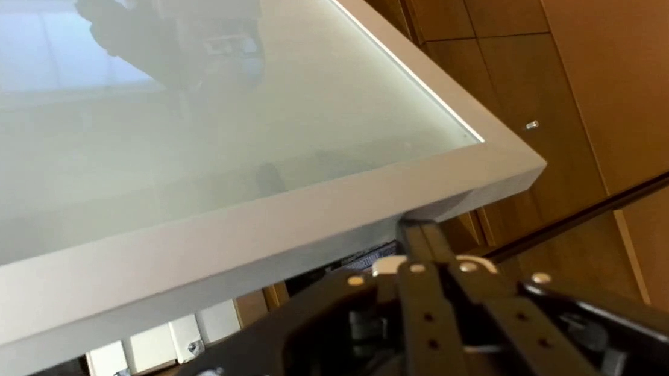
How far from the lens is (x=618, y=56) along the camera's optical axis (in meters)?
1.01

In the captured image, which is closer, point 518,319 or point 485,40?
point 518,319

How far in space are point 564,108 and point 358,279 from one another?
892 millimetres

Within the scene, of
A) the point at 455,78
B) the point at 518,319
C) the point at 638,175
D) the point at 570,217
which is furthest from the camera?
the point at 638,175

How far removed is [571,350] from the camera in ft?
0.28

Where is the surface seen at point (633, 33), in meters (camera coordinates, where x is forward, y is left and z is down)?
(1.065, -0.716, -0.370)

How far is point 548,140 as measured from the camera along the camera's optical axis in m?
0.82

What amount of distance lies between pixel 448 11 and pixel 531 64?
21.1 centimetres

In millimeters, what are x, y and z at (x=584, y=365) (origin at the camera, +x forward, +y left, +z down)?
(79, -45, 32)

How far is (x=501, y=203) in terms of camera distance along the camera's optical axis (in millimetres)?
729

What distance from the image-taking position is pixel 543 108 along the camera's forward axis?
0.84m

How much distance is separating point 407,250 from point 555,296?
1.81 inches

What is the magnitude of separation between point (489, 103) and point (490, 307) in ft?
2.39

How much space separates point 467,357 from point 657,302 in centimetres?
101.7

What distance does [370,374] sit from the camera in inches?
3.65

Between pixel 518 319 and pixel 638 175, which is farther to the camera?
pixel 638 175

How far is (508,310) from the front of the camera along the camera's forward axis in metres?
0.10

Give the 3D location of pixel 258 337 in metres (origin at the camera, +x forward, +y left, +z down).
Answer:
(0.097, 0.017, 0.033)

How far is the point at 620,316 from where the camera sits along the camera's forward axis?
103 millimetres

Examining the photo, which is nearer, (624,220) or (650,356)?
(650,356)

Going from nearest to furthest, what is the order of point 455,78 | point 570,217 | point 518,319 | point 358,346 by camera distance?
point 518,319, point 358,346, point 455,78, point 570,217

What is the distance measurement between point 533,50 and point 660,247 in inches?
19.27

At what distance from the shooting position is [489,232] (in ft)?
2.32
